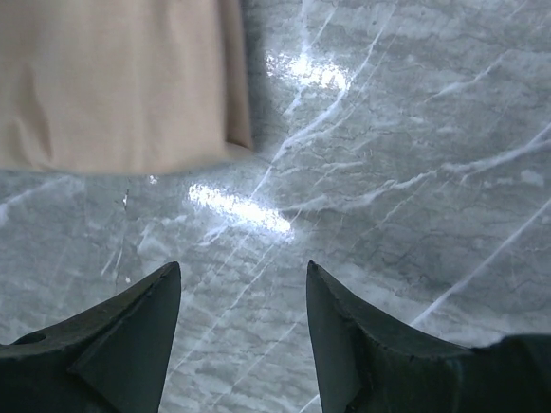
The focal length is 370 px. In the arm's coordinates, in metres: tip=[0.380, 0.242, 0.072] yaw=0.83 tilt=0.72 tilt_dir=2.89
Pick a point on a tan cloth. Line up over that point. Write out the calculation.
Tan cloth: pixel (73, 85)
Going straight down, the gripper lands at: (287, 235)
Error right in the picture ≈ -0.137 m
Error up in the picture ≈ 0.082 m
Picture right, in the arm's axes = (cos(yaw), sin(yaw)) = (cos(0.83), sin(0.83)) = (0.675, 0.738)
Picture up, in the arm's axes = (-sin(yaw), cos(yaw)) = (-0.738, 0.675)
Move = error right · picture right + error up · picture up = -0.137 · (0.675, 0.738) + 0.082 · (-0.738, 0.675) = (-0.153, -0.046) m
New position = tip + move = (0.380, 0.242) + (-0.153, -0.046) = (0.227, 0.196) m
Length of the move = √((-0.153)² + (-0.046)²) = 0.160 m
Already lined up (within 0.02 m)? 0.160 ≥ 0.02, so no
